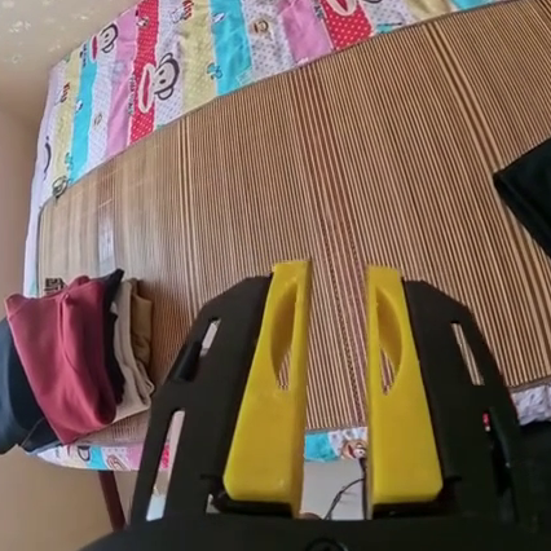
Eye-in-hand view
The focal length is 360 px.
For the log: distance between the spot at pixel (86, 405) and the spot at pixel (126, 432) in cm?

25.7 cm

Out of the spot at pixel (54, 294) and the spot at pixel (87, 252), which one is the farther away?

the spot at pixel (87, 252)

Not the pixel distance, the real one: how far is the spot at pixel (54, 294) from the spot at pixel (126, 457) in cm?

50.5 cm

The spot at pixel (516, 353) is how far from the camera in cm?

57.3 cm

